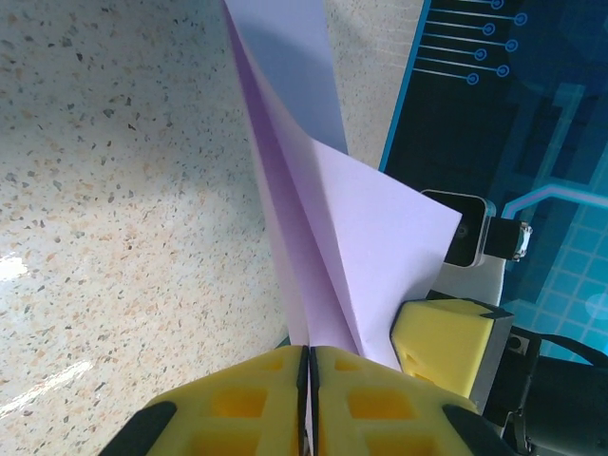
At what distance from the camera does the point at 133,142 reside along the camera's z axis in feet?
0.504

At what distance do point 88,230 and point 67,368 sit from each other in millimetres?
63

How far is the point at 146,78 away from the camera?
0.490ft

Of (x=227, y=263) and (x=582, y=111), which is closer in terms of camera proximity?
(x=227, y=263)

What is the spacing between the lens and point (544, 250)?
0.586m

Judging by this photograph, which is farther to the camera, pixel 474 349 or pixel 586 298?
pixel 586 298

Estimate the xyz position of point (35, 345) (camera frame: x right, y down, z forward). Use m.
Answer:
(-0.104, 0.046, 0.142)

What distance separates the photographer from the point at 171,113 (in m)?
0.167

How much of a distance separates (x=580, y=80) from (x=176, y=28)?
60.5 centimetres

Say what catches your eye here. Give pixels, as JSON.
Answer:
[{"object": "paper", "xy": [370, 228]}]

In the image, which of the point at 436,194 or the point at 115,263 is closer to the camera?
the point at 115,263

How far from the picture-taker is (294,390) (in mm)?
66

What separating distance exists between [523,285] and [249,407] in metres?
0.658

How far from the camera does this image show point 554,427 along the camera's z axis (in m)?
0.212

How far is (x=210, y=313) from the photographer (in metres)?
0.254

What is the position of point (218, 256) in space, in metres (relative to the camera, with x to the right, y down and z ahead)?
(-0.056, 0.018, 0.240)

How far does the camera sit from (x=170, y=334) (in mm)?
220

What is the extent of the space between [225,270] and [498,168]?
20.28 inches
